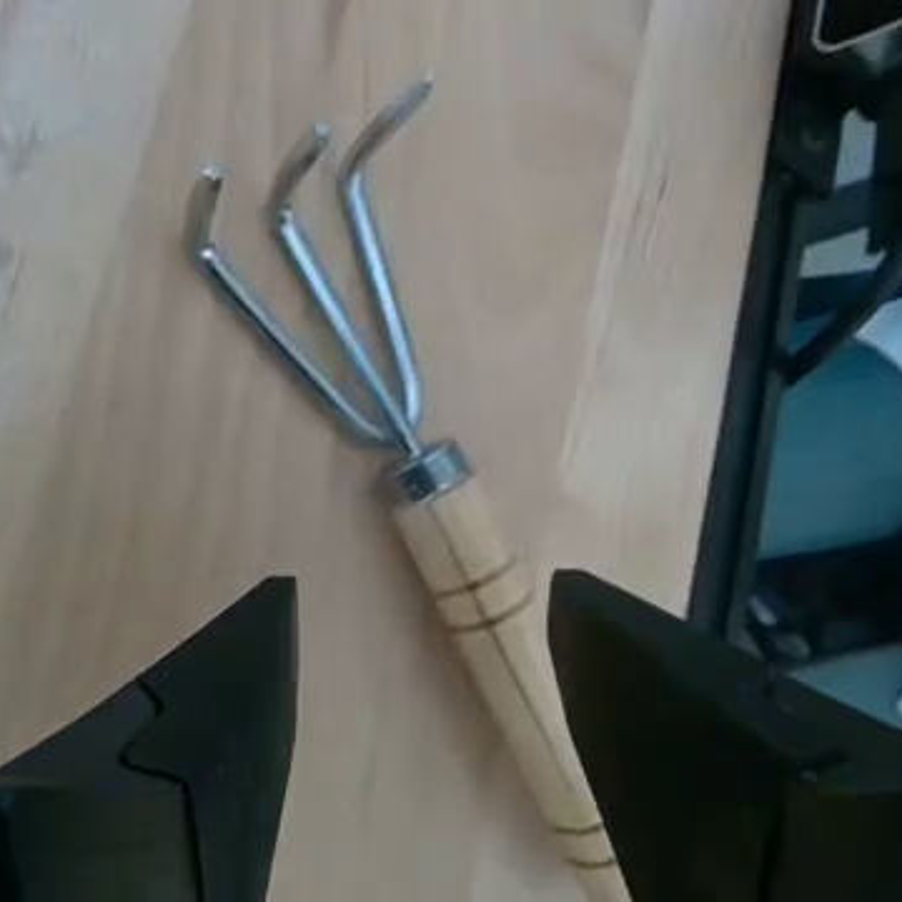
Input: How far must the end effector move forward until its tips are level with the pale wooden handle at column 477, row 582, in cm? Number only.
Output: 2.6
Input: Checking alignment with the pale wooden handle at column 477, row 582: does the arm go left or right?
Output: right
